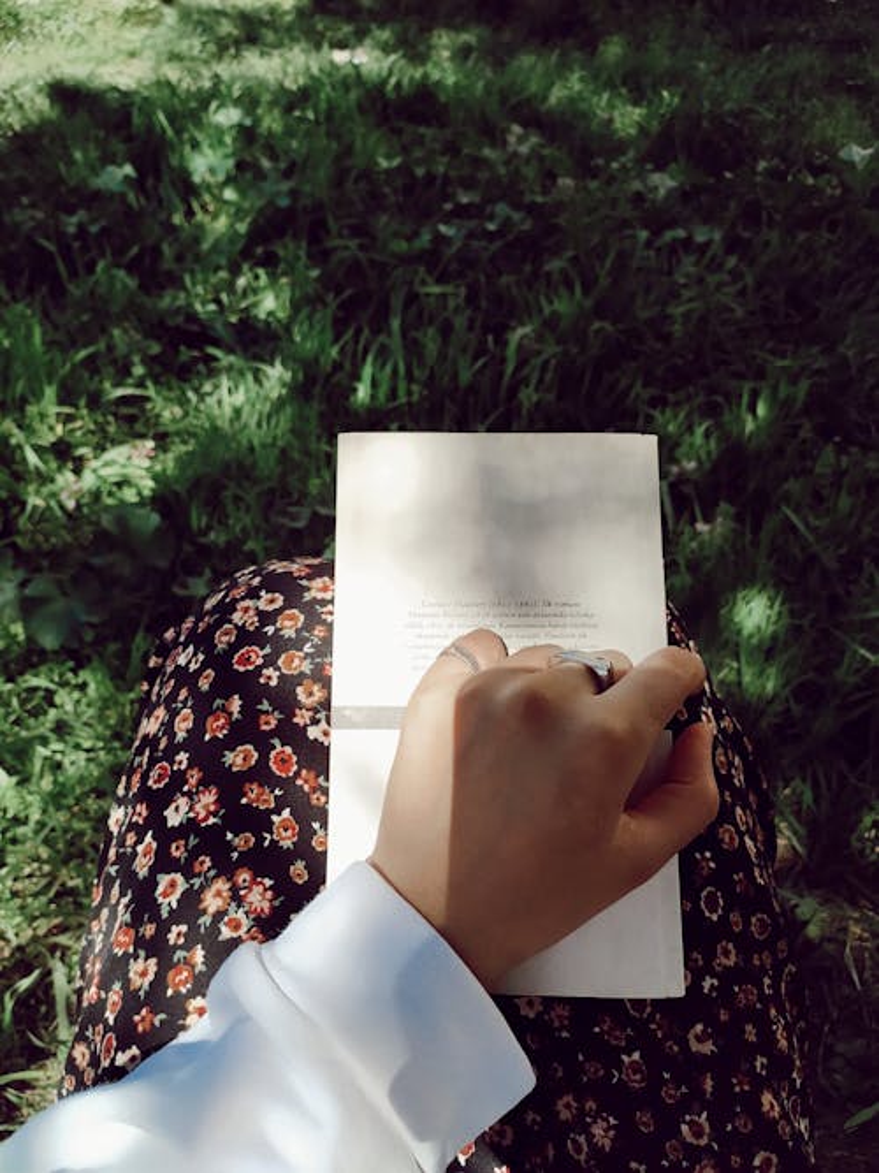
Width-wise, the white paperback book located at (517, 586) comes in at 11.7 cm.
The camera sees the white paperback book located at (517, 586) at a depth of 55.0 cm.
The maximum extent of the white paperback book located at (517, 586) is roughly 20.0 cm.
